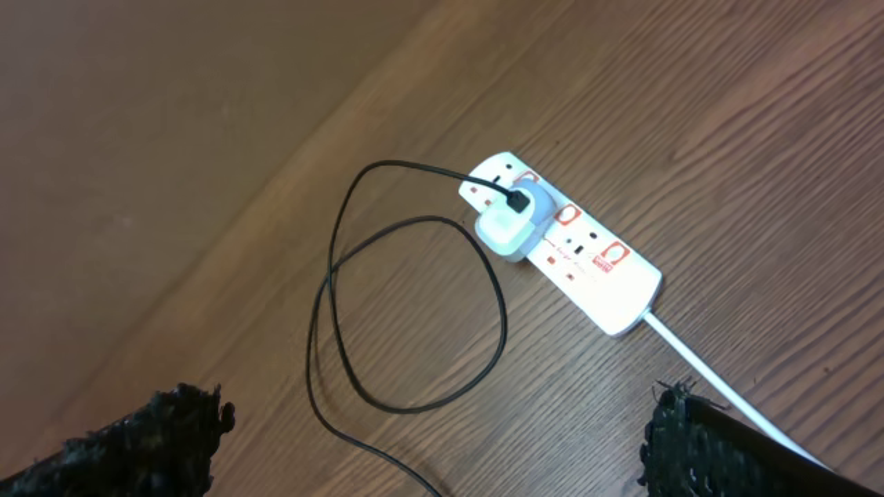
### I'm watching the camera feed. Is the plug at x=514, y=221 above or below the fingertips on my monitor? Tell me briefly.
The plug at x=514, y=221 appears above the fingertips in the image.

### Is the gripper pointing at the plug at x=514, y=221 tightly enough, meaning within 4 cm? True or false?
False.

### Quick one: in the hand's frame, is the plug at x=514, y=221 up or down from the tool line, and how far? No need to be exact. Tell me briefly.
You'd move 7 cm down.

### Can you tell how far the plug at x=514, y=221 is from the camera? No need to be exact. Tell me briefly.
The plug at x=514, y=221 sits about 38 cm away.

